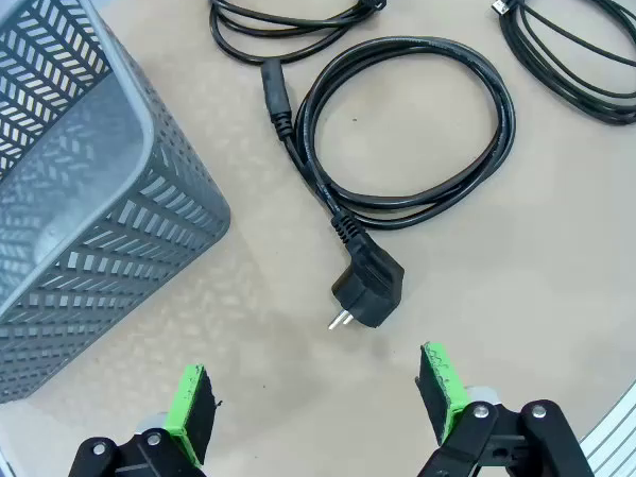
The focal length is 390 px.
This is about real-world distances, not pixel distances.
Query: Can you measure the point at (324, 397) to the point at (314, 207)?
Result: 124 mm
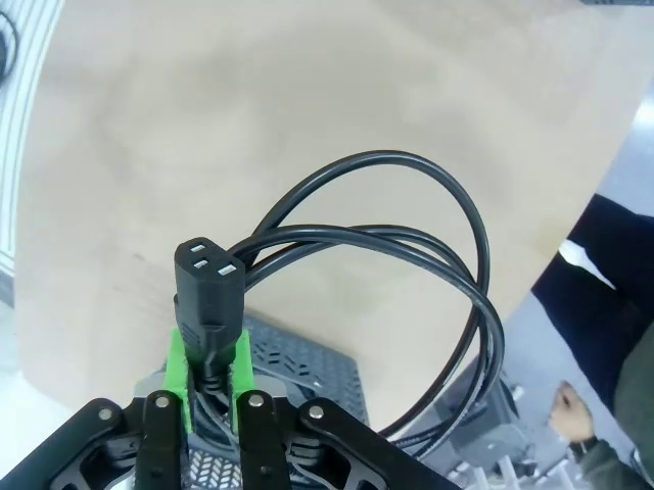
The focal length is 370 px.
Query: Can you measure the point at (165, 333) to the point at (100, 154)?
Result: 218 mm
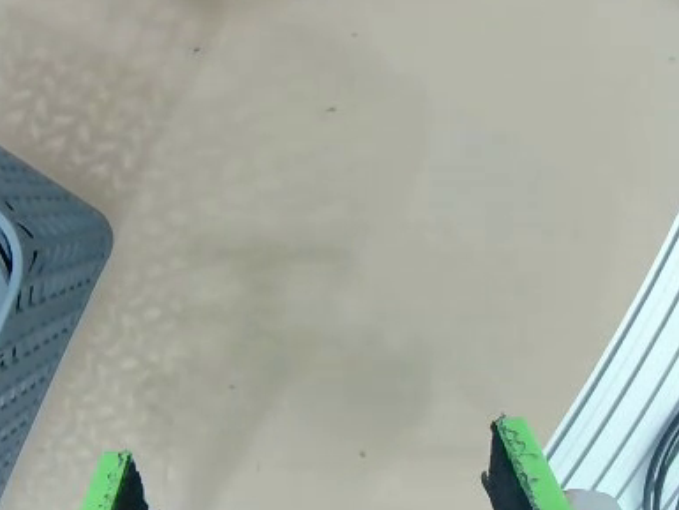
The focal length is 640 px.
Query: Can you measure the point at (41, 67) to the point at (438, 405)?
Result: 305 mm
